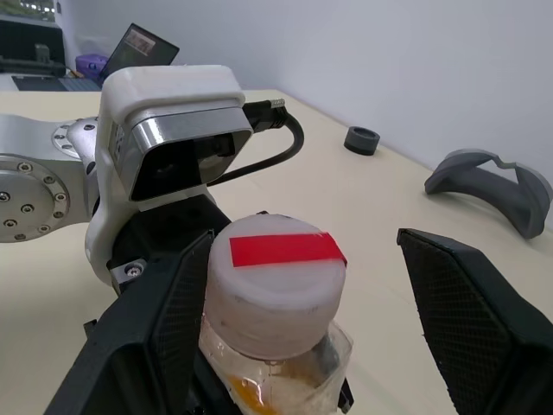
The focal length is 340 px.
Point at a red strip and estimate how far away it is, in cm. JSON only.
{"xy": [262, 250], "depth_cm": 10.3}
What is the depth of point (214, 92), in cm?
12.1
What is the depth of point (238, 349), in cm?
10.0
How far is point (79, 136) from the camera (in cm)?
19.8
